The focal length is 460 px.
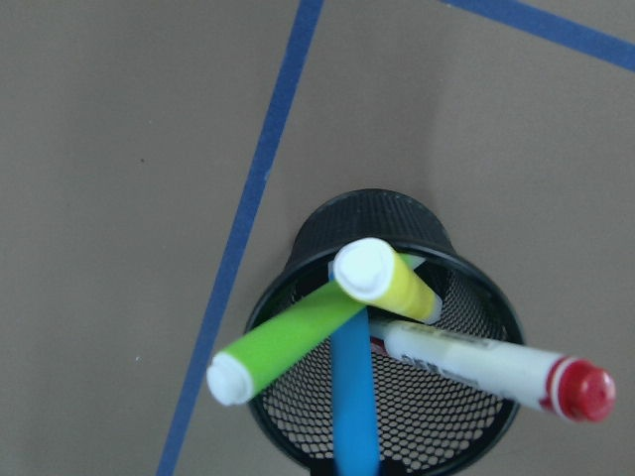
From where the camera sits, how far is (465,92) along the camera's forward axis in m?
0.207

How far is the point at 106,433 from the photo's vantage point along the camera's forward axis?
27.5 cm

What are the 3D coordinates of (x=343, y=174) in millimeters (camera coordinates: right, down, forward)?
(13, -30, 221)

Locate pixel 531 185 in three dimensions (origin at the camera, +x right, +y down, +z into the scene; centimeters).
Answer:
(10.1, -2.4, 21.6)

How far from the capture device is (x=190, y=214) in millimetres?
232

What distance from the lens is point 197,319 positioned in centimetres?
24.9

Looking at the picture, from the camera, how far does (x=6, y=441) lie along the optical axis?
0.282 m

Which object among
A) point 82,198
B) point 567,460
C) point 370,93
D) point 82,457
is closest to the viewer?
point 370,93

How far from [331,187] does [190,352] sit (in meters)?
0.122

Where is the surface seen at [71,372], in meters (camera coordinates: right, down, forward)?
(-0.142, 0.079, 0.264)

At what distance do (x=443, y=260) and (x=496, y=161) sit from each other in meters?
0.102

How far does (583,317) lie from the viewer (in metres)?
0.233

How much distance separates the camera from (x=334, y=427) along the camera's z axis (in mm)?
140

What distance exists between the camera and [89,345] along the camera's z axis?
0.847 feet

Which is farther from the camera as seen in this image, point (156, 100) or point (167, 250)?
point (167, 250)

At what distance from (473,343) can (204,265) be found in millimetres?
154

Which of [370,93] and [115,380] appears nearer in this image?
[370,93]

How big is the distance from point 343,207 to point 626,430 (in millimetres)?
203

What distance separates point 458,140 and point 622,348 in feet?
0.460

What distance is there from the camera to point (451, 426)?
157mm

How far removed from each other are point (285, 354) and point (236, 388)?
0.050 feet

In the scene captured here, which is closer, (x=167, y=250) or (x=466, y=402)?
(x=466, y=402)

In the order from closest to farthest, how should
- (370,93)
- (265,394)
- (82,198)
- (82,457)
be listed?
(265,394)
(370,93)
(82,198)
(82,457)
